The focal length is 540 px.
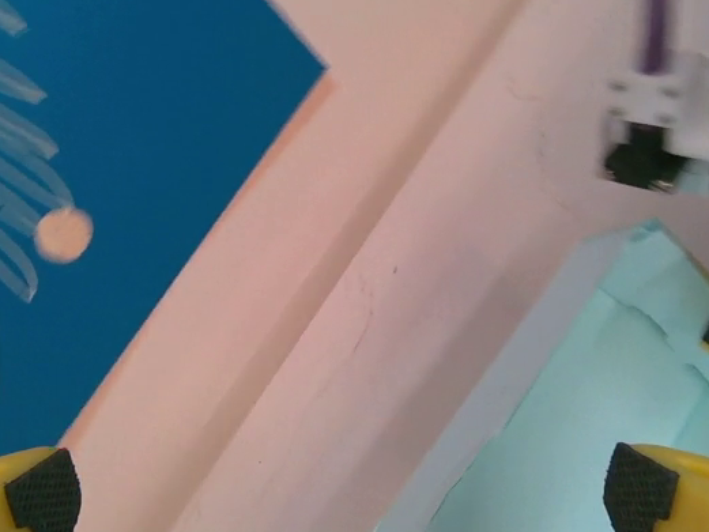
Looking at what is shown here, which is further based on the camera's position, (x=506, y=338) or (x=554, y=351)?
(x=506, y=338)

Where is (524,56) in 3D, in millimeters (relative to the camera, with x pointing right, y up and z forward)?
(156, 193, 500)

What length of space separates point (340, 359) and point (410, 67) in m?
0.269

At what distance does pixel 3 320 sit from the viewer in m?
0.357

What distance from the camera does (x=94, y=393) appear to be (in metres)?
0.408

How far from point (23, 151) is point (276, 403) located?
27.5cm

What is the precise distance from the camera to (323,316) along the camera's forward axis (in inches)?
19.17

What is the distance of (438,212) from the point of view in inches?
18.28

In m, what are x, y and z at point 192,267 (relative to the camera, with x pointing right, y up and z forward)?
(-0.130, -0.001, 0.425)

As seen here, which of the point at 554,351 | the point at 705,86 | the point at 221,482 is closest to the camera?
the point at 705,86

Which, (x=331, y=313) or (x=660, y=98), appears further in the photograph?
(x=331, y=313)

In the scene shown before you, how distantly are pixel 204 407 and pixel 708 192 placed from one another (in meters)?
0.412

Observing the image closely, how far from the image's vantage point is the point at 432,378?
38.5 cm

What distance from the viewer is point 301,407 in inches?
17.55

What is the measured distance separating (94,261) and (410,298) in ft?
0.794

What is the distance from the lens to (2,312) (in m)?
0.355

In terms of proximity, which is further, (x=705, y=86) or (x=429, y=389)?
(x=429, y=389)

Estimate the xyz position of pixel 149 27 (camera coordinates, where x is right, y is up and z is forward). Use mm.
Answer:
(-139, 161, 356)

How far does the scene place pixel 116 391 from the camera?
41.7 cm

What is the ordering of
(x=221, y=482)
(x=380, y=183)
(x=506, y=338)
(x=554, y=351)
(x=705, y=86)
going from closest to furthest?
(x=705, y=86) → (x=554, y=351) → (x=506, y=338) → (x=221, y=482) → (x=380, y=183)

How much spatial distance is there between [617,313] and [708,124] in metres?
0.120

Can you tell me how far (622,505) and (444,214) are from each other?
14.96 inches

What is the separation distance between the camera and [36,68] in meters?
0.325
